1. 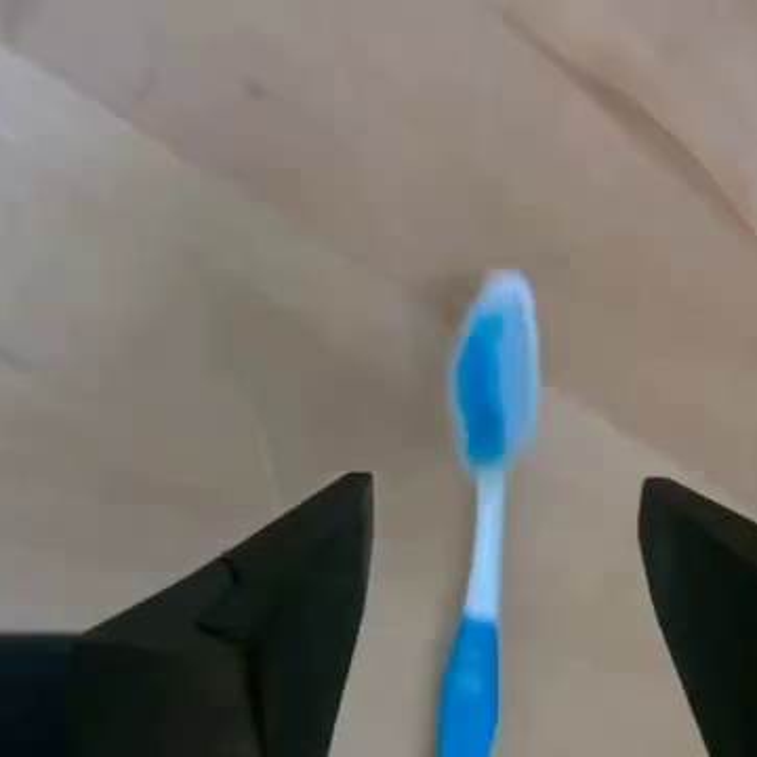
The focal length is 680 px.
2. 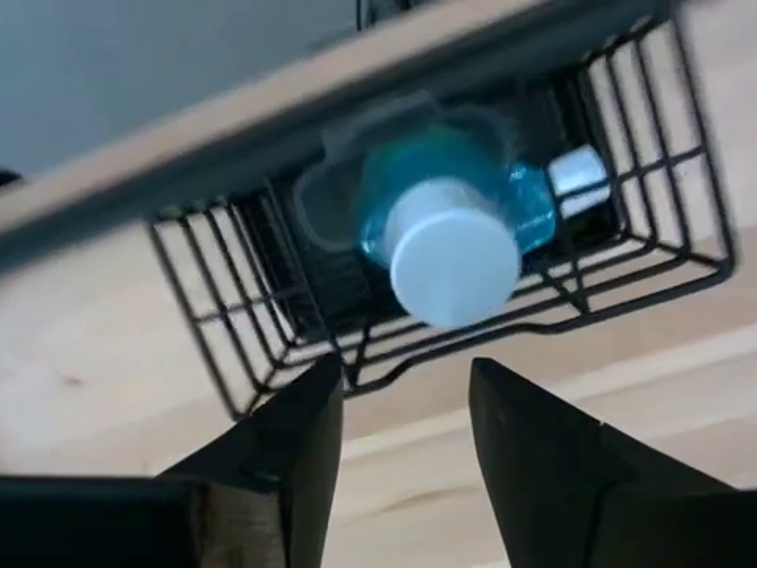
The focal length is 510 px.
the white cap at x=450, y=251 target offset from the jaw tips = right by 0.5 cm, up by 3.2 cm, back by 1.4 cm
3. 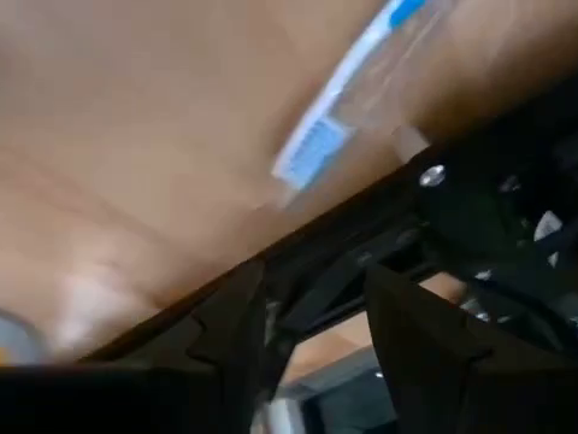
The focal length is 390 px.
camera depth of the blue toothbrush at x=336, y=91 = 14.0 cm
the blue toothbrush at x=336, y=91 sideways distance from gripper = right by 0.9 cm
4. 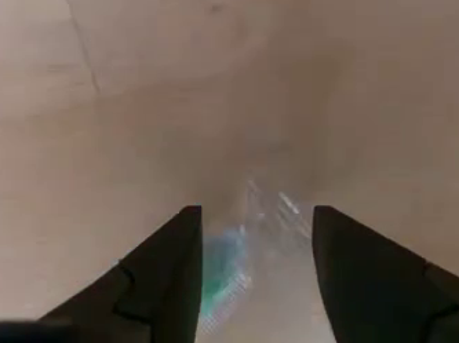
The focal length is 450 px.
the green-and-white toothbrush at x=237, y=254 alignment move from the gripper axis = left by 0.6 cm, down by 1.6 cm
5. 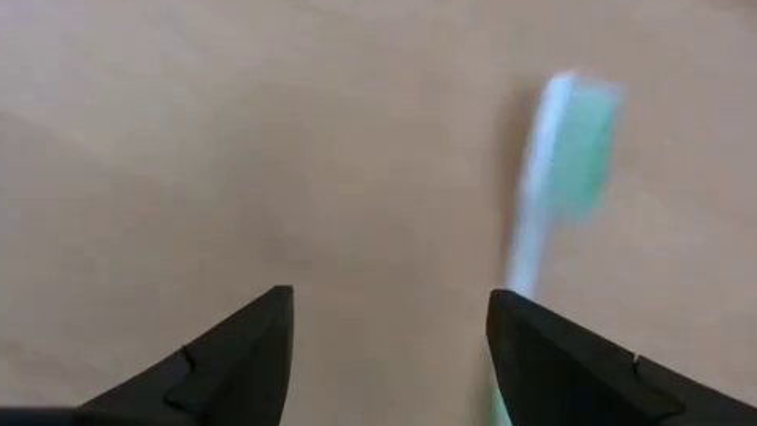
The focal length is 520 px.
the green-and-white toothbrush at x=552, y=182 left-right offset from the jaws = right by 4.1 cm
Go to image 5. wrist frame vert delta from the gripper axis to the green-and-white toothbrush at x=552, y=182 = up by 2.2 cm
